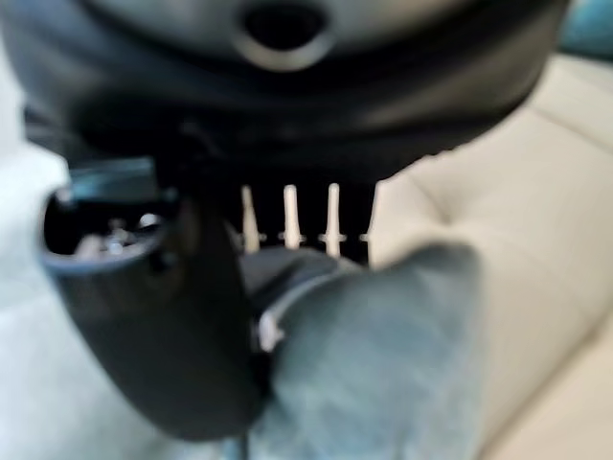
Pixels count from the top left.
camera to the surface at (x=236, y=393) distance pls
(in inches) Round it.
about 3 in

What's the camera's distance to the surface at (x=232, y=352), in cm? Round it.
about 8 cm

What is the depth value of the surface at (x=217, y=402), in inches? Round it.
about 3 in

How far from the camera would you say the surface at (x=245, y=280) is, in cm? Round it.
about 9 cm

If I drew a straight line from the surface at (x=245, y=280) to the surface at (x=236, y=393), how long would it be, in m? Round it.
about 0.03 m

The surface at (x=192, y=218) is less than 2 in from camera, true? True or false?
false

